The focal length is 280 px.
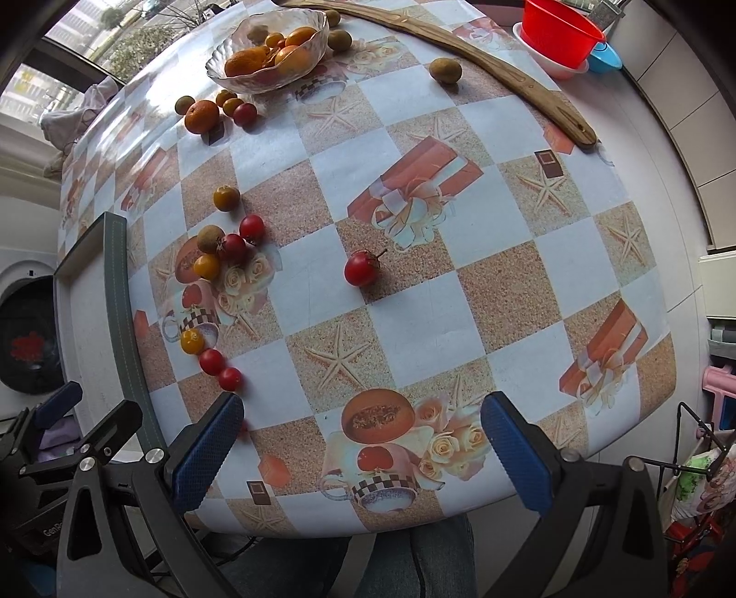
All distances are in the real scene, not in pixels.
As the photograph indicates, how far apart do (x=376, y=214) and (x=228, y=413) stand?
15.7 centimetres

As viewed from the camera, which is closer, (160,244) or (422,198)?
(422,198)

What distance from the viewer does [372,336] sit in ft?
0.63

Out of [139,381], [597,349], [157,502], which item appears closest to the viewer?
[157,502]

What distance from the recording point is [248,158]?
0.683ft

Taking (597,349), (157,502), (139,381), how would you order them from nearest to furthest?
1. (157,502)
2. (597,349)
3. (139,381)

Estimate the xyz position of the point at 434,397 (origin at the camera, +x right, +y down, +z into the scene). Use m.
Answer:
(0.050, 0.057, 0.185)

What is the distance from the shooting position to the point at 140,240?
23.2 centimetres

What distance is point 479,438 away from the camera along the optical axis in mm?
175

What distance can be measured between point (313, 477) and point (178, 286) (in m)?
0.20

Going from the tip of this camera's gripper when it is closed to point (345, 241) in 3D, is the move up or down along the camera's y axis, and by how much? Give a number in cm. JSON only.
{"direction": "up", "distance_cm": 8.8}

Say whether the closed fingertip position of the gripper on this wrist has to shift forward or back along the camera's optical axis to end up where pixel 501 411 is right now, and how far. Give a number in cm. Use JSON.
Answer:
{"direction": "back", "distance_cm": 4.0}

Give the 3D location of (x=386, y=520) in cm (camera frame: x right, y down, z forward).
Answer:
(2.0, 16.6, 18.3)

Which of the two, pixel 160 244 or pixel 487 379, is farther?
pixel 160 244

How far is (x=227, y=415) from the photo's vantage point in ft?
0.31

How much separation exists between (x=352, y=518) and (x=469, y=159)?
0.30m

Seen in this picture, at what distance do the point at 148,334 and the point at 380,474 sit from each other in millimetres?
256

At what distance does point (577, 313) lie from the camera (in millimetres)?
164

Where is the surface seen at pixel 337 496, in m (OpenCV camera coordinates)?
(-0.018, 0.144, 0.190)

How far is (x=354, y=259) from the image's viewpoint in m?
0.17

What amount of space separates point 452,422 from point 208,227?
236mm

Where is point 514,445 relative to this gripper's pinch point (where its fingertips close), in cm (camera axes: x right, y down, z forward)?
(4.9, 0.6, -5.4)

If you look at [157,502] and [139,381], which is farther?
[139,381]

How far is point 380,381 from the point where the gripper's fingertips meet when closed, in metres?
0.06

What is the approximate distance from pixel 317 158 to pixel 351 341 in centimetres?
14.4

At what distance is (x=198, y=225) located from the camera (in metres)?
0.22

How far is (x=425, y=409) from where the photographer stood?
18.6 centimetres
